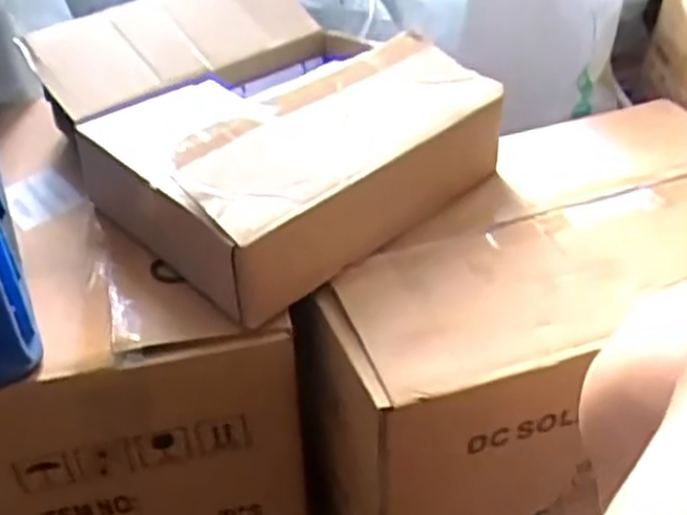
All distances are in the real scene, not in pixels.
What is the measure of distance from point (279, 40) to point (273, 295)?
0.324 m

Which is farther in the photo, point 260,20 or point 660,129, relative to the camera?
point 260,20

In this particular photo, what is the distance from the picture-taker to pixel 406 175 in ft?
2.058

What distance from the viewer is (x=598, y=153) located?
69.4 centimetres

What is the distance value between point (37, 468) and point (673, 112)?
0.621m

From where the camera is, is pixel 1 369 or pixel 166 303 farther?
pixel 166 303

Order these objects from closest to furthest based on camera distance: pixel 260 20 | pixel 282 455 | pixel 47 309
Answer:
pixel 47 309
pixel 282 455
pixel 260 20

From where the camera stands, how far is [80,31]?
27.09 inches

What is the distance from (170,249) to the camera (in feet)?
2.021

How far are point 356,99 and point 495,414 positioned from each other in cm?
25.9

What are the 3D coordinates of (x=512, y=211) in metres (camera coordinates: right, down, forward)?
(0.135, -0.037, 0.660)

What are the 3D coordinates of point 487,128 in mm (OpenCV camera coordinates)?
(117, -106, 667)

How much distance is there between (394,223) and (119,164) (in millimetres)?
225

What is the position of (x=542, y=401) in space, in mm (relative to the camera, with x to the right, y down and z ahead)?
(141, 102, 587)

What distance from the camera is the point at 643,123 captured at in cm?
72.2

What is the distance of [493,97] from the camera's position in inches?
25.67

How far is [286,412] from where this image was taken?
0.645 metres

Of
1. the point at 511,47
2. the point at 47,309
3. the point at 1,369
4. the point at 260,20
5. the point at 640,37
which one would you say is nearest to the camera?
the point at 1,369

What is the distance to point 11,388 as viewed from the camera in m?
0.543

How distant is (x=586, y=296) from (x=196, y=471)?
0.335 m

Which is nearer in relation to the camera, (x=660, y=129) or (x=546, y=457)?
(x=546, y=457)

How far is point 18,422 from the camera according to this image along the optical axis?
564 millimetres

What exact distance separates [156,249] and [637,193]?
0.392 meters
